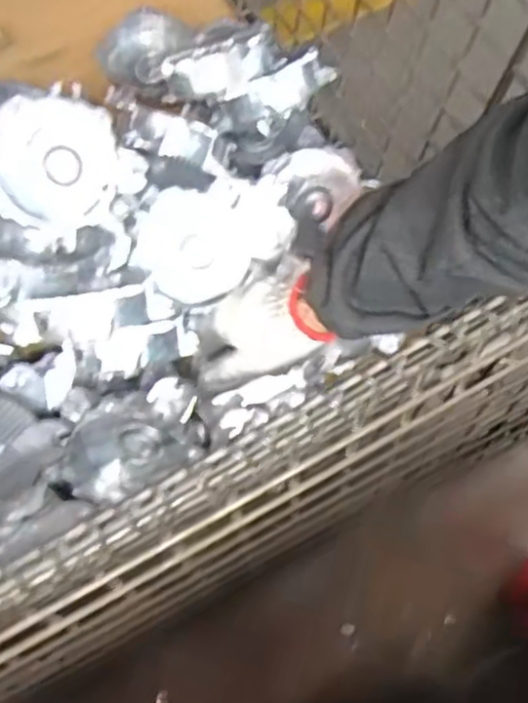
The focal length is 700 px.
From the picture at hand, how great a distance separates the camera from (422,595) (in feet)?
3.061

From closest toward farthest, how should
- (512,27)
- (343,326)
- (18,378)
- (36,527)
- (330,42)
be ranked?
(343,326)
(512,27)
(36,527)
(18,378)
(330,42)

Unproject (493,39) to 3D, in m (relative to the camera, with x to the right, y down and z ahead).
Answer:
(0.182, -0.247, 0.564)

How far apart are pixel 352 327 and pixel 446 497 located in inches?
20.62

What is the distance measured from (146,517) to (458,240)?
24.8 centimetres

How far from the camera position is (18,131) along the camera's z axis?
0.718 metres

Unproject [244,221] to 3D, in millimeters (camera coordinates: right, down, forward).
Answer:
(-23, -154, 837)

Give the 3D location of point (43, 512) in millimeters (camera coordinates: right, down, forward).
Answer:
(-213, 155, 671)

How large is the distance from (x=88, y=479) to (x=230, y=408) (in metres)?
0.161

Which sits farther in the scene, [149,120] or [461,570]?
[461,570]

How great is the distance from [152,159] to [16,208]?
156 millimetres

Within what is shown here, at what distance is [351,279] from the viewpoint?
1.533 ft

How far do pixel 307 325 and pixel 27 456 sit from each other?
30.2 centimetres

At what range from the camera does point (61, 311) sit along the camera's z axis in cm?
66.0

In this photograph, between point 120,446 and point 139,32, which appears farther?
point 139,32

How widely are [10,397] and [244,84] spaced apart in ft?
1.374

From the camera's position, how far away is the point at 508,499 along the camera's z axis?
3.112 feet

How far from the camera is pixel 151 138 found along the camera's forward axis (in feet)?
2.499

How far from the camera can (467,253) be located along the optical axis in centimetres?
39.1

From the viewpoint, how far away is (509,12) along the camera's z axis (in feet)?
1.756

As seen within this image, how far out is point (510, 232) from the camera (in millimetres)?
357

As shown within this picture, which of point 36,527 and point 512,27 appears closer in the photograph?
point 512,27

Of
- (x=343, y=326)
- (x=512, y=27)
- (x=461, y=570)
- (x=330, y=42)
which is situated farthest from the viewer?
(x=461, y=570)
